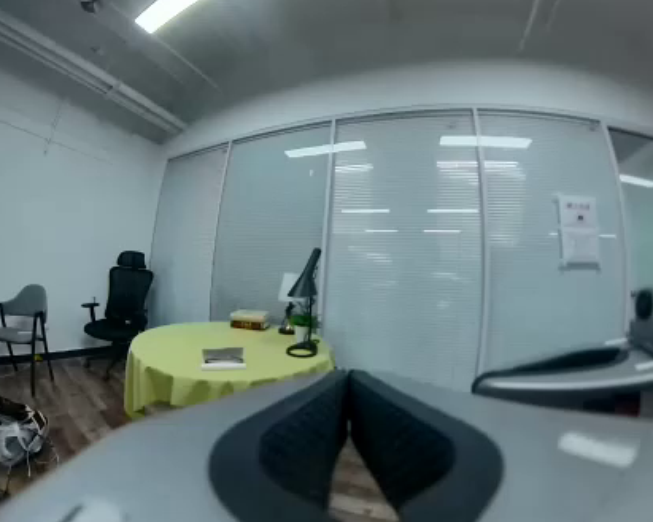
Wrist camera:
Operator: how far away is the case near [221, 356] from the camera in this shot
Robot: Approx. 0.9 m.
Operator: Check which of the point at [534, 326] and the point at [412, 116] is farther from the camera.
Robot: The point at [412, 116].
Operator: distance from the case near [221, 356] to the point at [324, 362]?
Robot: Approx. 0.4 m.
